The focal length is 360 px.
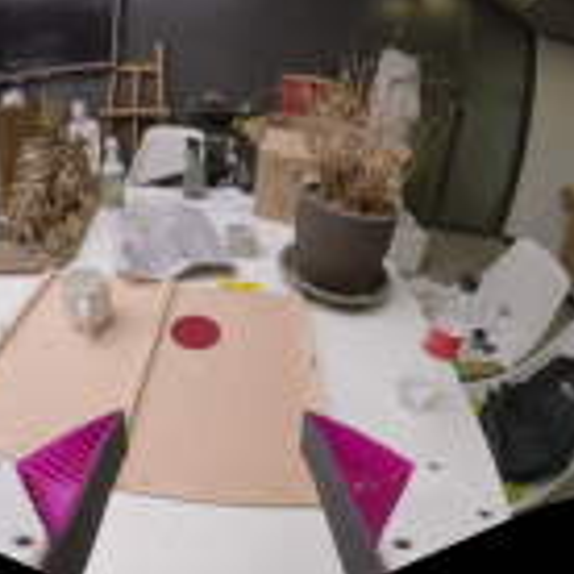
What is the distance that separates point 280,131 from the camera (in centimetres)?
101.5

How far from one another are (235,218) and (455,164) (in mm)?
2871

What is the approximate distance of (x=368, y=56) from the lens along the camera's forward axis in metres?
2.31

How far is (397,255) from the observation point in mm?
2409

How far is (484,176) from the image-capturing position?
320.9 cm

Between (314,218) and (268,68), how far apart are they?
2114mm

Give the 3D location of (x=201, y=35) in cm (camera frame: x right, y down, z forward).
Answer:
(-50.9, -176.2, 204.2)

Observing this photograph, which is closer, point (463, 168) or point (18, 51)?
point (18, 51)

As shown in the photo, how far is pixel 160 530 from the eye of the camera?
32.7 cm

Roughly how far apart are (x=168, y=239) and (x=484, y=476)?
86.6cm

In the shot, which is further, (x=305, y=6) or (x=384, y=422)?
(x=305, y=6)

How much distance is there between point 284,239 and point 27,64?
2.47 meters

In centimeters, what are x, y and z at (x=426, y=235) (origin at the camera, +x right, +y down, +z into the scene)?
(97.4, -34.6, 236.2)

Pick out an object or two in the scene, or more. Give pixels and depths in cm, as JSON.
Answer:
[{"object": "tan placemat", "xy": [222, 401], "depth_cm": 50.9}, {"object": "potted dry plant", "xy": [347, 226], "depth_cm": 67.7}, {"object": "white table", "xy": [210, 559], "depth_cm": 31.1}, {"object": "dark red round disc", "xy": [197, 330], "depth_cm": 62.3}, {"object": "small pale cup", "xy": [89, 301], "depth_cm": 52.4}]

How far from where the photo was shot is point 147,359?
0.53 meters

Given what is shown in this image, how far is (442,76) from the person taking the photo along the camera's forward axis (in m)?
2.59

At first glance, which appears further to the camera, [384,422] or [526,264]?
[526,264]

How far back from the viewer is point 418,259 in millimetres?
2451
